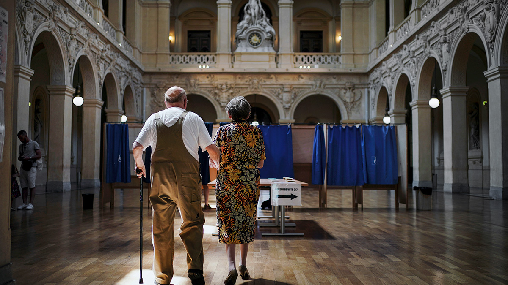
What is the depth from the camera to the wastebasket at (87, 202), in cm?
846.1
